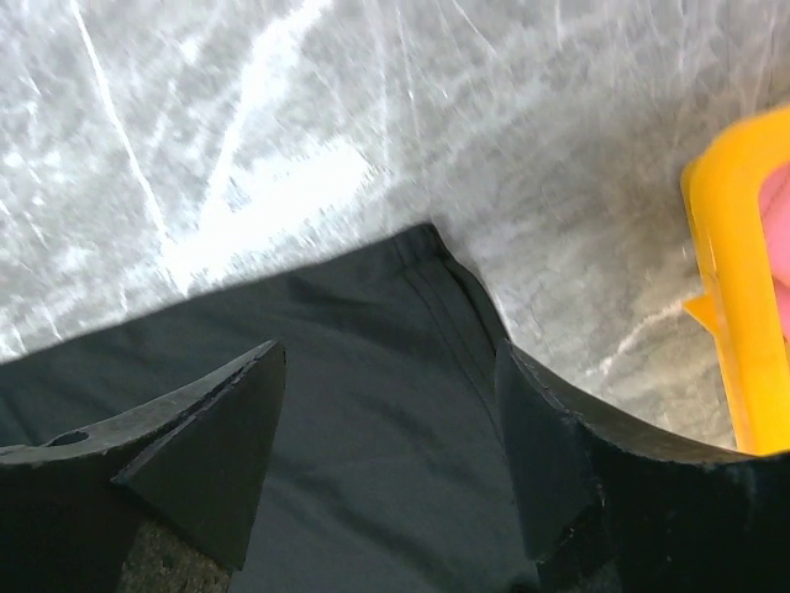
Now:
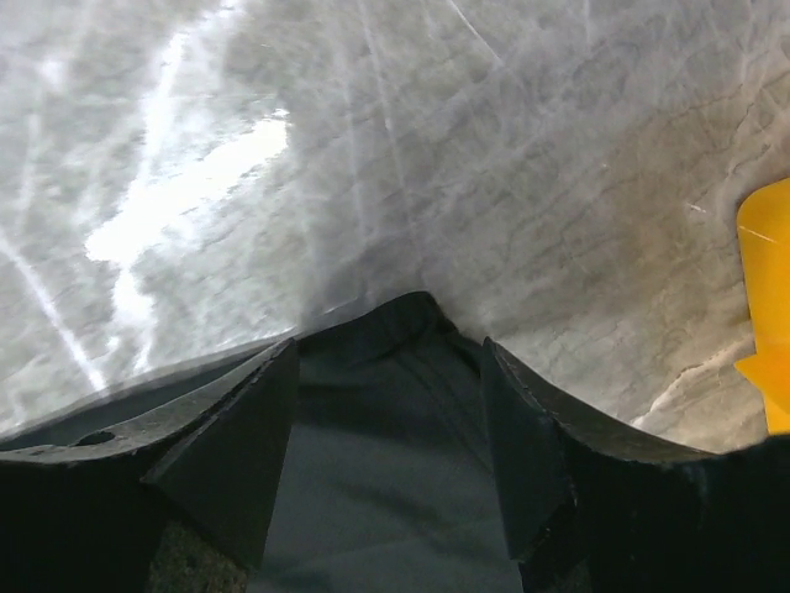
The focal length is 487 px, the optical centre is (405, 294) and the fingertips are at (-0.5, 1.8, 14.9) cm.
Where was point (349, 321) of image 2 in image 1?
[371, 245]
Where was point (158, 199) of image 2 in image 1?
[245, 143]
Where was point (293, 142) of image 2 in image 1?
[342, 104]
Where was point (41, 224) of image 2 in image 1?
[164, 157]
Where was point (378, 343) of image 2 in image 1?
[391, 264]
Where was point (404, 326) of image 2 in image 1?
[412, 250]
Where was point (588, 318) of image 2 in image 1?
[562, 260]
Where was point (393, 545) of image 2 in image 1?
[394, 459]
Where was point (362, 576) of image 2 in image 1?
[366, 487]
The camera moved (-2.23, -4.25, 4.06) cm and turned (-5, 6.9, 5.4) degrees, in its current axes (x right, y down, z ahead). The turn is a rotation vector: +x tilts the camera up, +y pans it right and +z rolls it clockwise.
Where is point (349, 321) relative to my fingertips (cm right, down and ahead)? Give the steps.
In image 1: (371, 245)
Lens distortion: small
Corrected for the turn = (371, 245) rotated by (5, -6.9, -5.4) degrees = (304, 207)
Disparity in y = 207 − 321 = -114 px
Pixels from centre = 207 − 294 = -87 px
Depth = (focal length × move down − pixels from centre × move ahead) / disparity = (487 × (-4.25) − (-87) × 4.06) / (-114) = (-2069.75 − (-353.22)) / (-114) = -1716.53 / (-114) = 15.1 cm
Right of the camera = (x − centre x) × depth / focal length = (349 − 405) × 15.1 / 487 = -1.7 cm
Down from the camera = (y − centre y) × depth / focal length = (321 − 294) × 15.1 / 487 = 0.8 cm
From the fingertips = (right, down, depth) − fingertips = (-1.7, 0.8, 15.1) − (-0.5, 1.8, 14.9) = (-1.2, -1.0, 0.2) cm
If I closed now, would that point be between the fingertips? maybe
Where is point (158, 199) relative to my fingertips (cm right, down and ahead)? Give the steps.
In image 1: (245, 143)
Lens distortion: small
Corrected for the turn = (245, 143) rotated by (5, -6.9, -5.4) degrees = (154, 106)
Disparity in y = 106 − 199 = -93 px
Pixels from centre = 106 − 294 = -188 px
Depth = (focal length × move down − pixels from centre × move ahead) / disparity = (487 × (-4.25) − (-188) × 4.06) / (-93) = (-2069.75 − (-763.28)) / (-93) = -1306.47 / (-93) = 14.0 cm
Right of the camera = (x − centre x) × depth / focal length = (158 − 405) × 14.0 / 487 = -7.1 cm
Down from the camera = (y − centre y) × depth / focal length = (199 − 294) × 14.0 / 487 = -2.7 cm
From the fingertips = (right, down, depth) − fingertips = (-7.1, -2.7, 14.0) − (-0.5, 1.8, 14.9) = (-6.6, -4.5, -0.9) cm
If I closed now, would that point be between the fingertips? no
